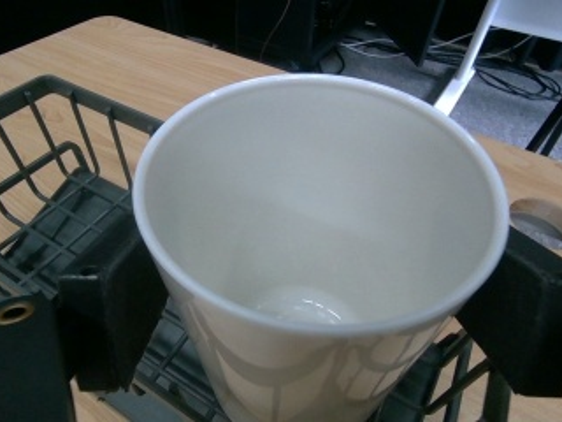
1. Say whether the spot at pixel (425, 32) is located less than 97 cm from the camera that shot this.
Nope
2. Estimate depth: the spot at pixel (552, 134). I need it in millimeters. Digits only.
1010
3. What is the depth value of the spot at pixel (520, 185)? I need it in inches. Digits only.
12.3
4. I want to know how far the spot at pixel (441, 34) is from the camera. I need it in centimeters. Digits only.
187.8
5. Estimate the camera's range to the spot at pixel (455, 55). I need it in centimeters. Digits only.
179.3
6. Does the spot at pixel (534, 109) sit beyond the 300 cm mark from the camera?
Nope
